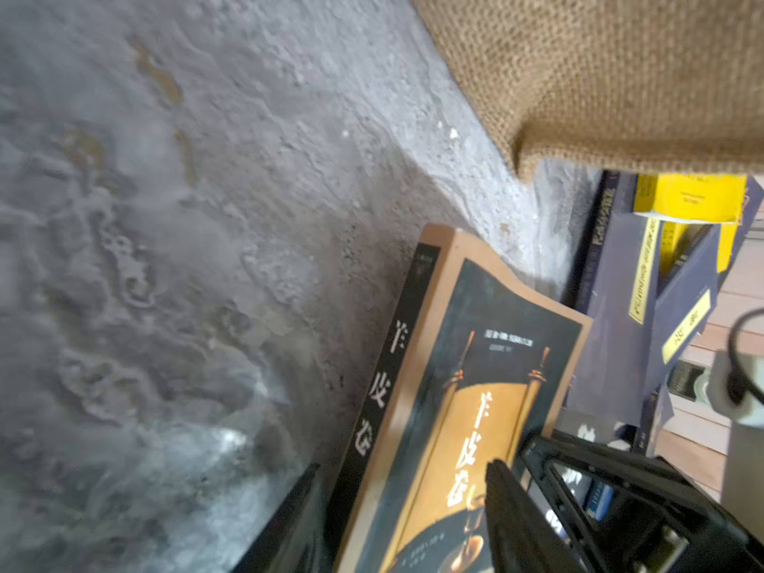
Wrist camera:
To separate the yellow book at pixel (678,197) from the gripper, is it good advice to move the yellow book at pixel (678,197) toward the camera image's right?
yes
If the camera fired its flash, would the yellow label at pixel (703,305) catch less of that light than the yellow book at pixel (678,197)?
yes
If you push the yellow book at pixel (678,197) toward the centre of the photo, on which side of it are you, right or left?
right
